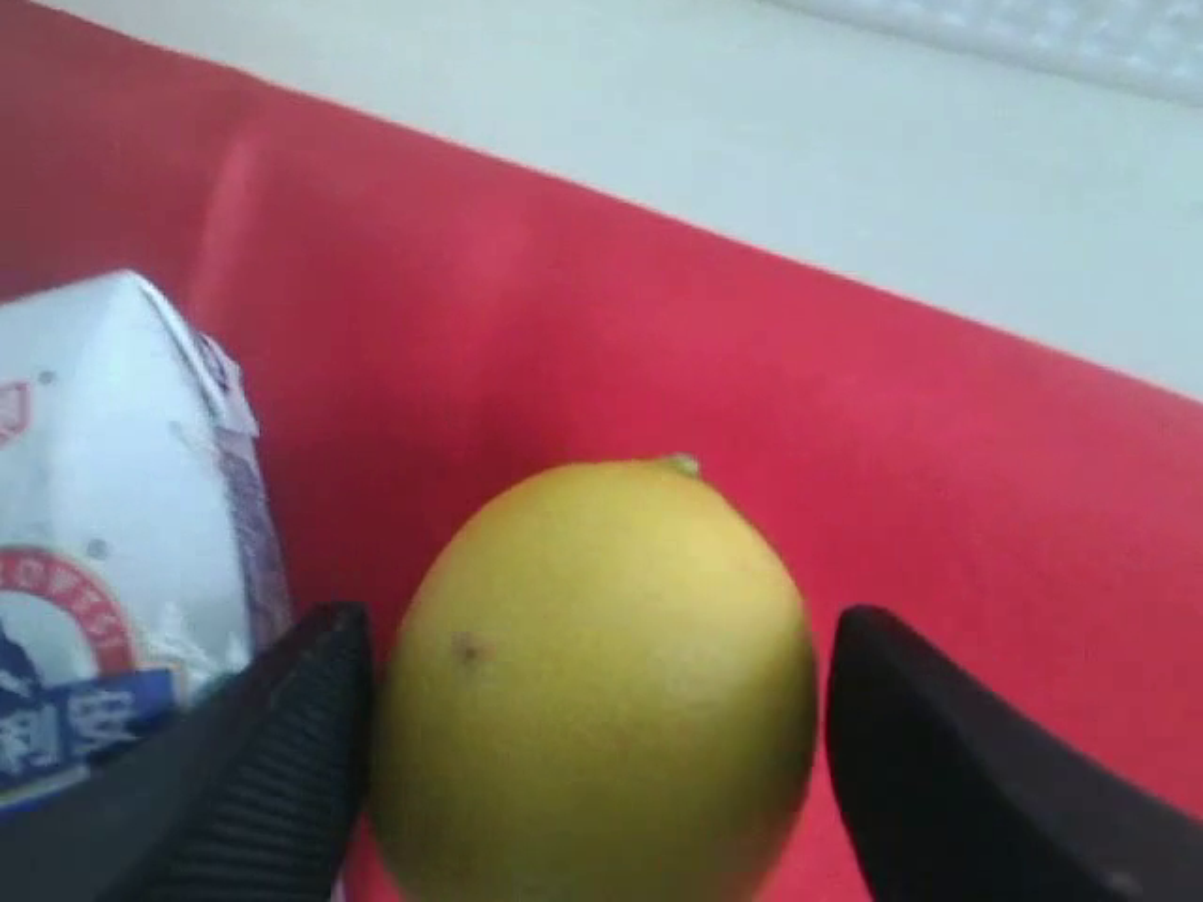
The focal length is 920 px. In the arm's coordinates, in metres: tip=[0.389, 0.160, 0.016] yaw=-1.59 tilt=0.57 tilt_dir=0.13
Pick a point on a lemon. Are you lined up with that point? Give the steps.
Lemon: pixel (593, 679)
Going straight down, the gripper lands at: (610, 673)
Offset right in the image ~ 0.000 m
Offset up in the image ~ 0.001 m
Image right, in the arm's axes = (cos(yaw), sin(yaw)) = (cos(-1.59), sin(-1.59)) = (-0.019, -1.000)
Image up, in the arm's axes = (-sin(yaw), cos(yaw)) = (1.000, -0.019)
Move = offset right * image right + offset up * image up = 0.000 * (-0.019, -1.000) + 0.001 * (1.000, -0.019) = (0.001, 0.000) m
Goal = tip + move = (0.389, 0.160) + (0.001, 0.000) = (0.390, 0.160) m
Distance to move = sqrt(0.001**2 + 0.000**2) = 0.001 m
Lined up (within 0.02 m)? 0.001 < 0.02, so yes
